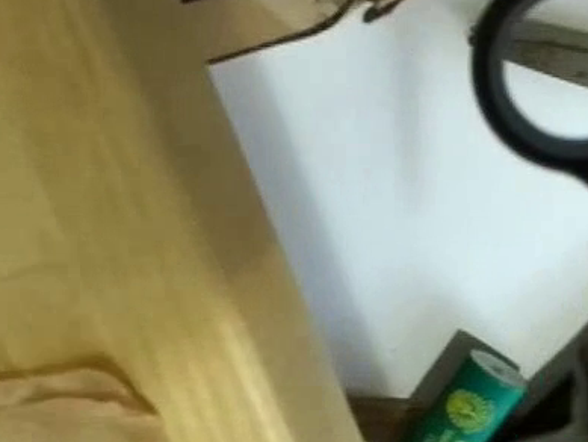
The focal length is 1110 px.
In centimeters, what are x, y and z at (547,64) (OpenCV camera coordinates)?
(7.7, -4.8, 33.5)

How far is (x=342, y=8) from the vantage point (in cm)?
31.3

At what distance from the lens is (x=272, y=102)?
1.226 feet

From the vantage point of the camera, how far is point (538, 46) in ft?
1.099

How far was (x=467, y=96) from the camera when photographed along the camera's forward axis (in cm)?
35.0

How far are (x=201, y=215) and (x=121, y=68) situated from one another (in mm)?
25

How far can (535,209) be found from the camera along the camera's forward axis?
0.356m

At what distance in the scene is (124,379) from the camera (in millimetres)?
194

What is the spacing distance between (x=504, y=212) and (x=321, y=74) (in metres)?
0.074

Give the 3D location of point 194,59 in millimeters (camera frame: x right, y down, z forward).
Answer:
(-16, -26, 189)

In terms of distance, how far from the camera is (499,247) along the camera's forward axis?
0.365m

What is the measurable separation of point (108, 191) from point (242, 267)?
2.4 cm

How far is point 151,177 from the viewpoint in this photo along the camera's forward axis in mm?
178

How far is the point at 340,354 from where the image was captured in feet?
1.309

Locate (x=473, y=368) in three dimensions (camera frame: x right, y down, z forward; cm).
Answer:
(6.1, 5.0, 37.3)

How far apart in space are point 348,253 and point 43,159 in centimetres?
21.0

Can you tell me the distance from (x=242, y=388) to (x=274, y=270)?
0.022m

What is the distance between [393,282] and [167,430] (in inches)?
7.74
